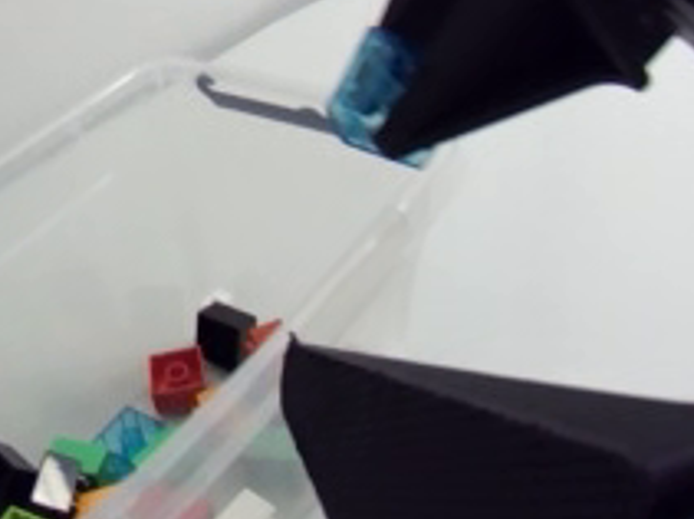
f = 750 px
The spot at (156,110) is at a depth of 0.383 m.
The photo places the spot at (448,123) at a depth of 0.201 m.
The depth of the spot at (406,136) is 0.205 m.
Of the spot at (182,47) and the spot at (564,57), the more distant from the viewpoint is the spot at (182,47).
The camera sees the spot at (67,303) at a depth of 0.366 m.
